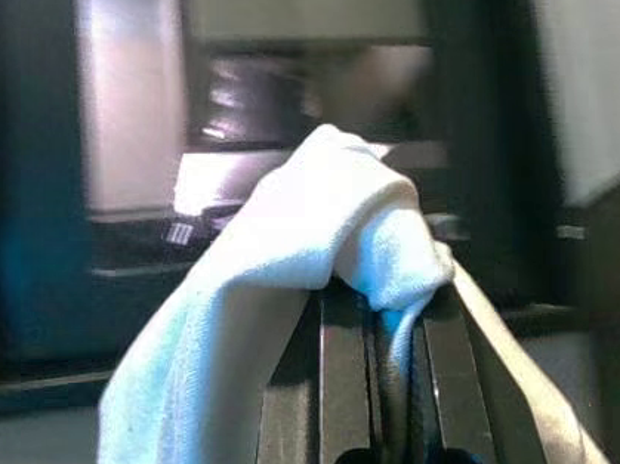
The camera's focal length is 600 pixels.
**Depth of the point at <24, 327> from the viewer? No need to be exact.**
Measured from the camera, the point at <24, 327> is 49 cm away.

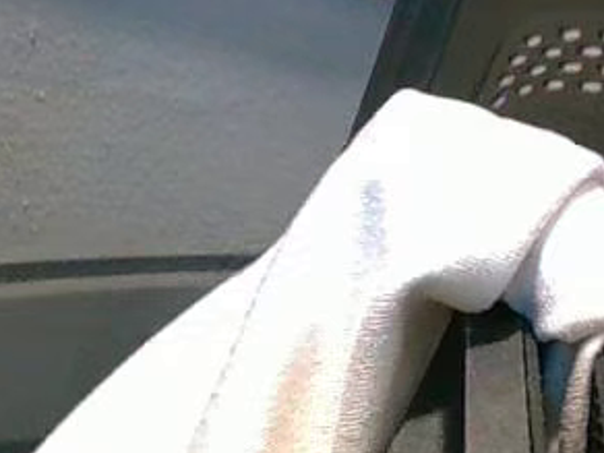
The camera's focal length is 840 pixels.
**Depth of the point at <67, 282> from the viewer? No need to be exact.**
Measured from the camera, the point at <67, 282> is 34 cm away.

